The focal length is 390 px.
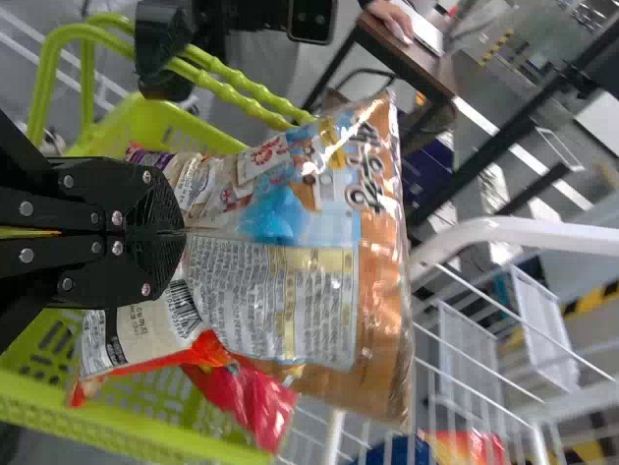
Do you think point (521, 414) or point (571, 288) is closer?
point (521, 414)

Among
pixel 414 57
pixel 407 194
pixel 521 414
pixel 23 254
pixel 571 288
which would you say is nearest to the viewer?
pixel 23 254

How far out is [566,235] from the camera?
0.887 ft

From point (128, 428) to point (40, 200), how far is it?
0.210m

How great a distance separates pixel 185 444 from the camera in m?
0.268

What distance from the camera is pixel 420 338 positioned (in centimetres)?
190.3

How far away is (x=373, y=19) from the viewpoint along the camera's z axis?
1.067m

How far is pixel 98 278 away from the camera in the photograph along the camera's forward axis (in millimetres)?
123

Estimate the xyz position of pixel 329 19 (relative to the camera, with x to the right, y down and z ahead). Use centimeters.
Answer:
(1.9, -20.6, 37.0)

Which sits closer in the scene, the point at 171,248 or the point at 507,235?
the point at 171,248

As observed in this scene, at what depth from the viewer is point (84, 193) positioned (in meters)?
0.120

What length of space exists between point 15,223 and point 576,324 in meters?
2.054

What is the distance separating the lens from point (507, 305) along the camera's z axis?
2.099m

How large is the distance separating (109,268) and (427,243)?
0.820 ft

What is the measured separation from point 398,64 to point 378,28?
111 millimetres

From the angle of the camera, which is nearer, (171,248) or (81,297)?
(81,297)

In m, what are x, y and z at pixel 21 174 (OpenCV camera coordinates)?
(-0.077, -0.015, 0.103)

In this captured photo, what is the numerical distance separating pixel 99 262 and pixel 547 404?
478mm

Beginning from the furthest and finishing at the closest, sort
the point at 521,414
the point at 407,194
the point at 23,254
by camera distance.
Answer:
the point at 407,194 → the point at 521,414 → the point at 23,254

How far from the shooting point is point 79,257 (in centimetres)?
11.4

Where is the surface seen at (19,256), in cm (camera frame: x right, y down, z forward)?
(-7.0, 0.6, 9.4)

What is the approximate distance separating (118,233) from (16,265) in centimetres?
4.0

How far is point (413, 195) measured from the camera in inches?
100.03
